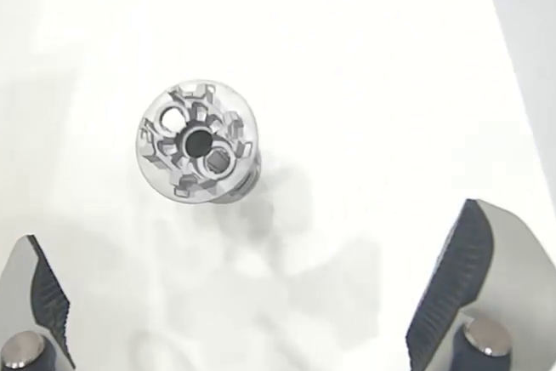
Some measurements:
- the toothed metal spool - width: 58 mm
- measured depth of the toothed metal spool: 192 mm
